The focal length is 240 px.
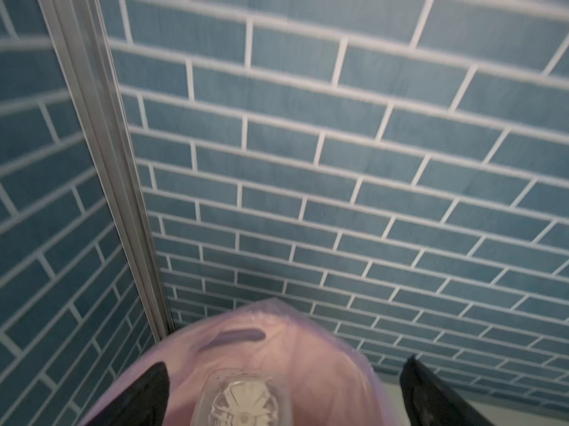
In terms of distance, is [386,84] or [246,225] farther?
[246,225]

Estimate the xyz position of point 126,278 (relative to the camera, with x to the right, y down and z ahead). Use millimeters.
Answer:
(-272, 106, 404)

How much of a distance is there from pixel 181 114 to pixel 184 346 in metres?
0.250

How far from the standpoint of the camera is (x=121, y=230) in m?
0.367

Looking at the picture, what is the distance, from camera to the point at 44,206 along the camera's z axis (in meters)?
0.254

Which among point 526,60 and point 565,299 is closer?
point 526,60

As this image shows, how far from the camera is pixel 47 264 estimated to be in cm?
26.1

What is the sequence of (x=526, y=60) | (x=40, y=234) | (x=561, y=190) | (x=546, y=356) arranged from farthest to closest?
(x=546, y=356) > (x=561, y=190) > (x=40, y=234) > (x=526, y=60)

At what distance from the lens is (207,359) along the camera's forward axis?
0.931 feet

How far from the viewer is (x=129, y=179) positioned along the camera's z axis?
338 millimetres

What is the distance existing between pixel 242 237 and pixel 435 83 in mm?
304

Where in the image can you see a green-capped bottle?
[244,400]

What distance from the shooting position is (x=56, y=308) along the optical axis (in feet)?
0.911

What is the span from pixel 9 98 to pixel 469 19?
406 mm

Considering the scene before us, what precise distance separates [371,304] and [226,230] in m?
0.291

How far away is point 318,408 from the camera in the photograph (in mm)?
291

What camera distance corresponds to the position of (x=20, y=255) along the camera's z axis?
0.234 m

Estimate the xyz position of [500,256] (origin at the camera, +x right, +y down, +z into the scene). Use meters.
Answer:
(0.312, 0.059, 0.342)
